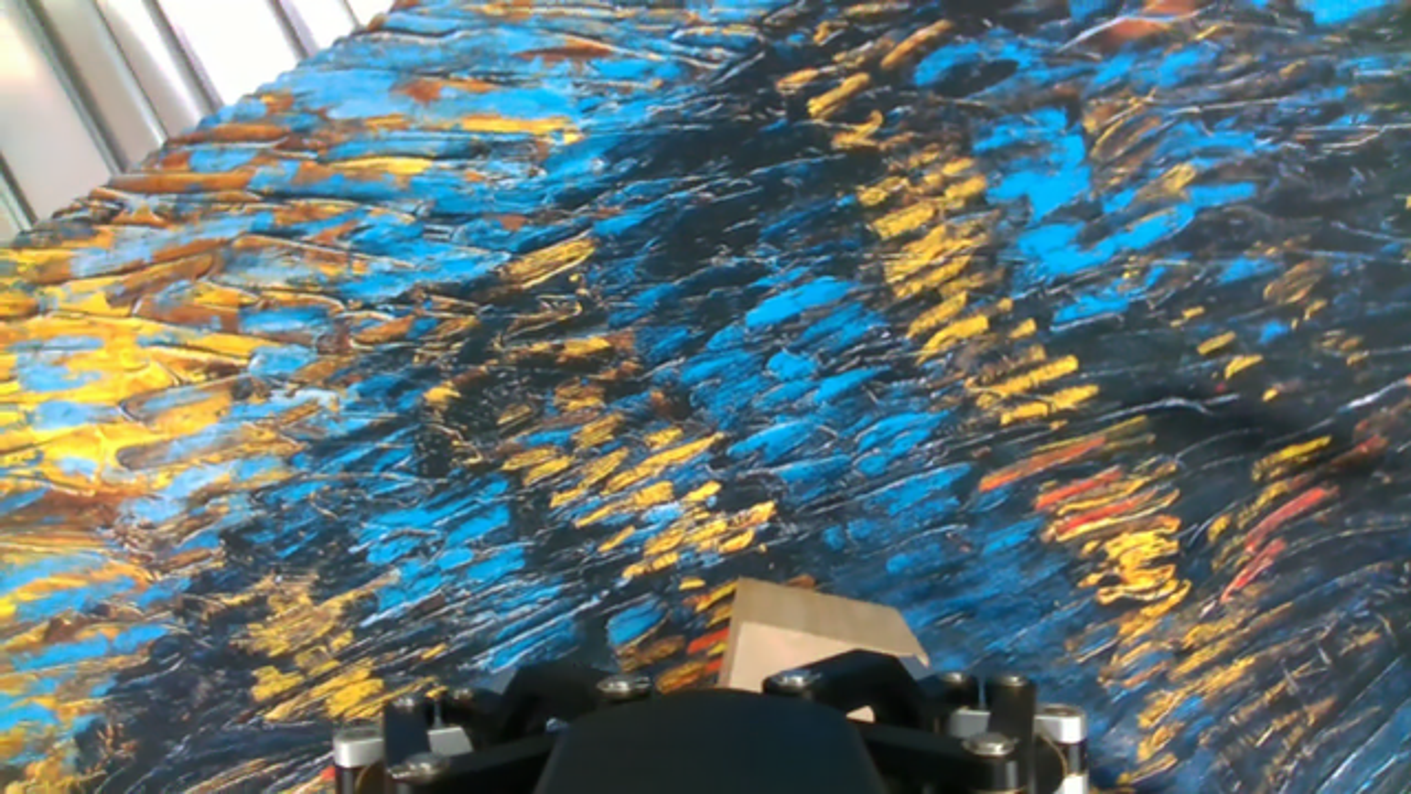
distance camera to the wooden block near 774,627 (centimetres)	30.8
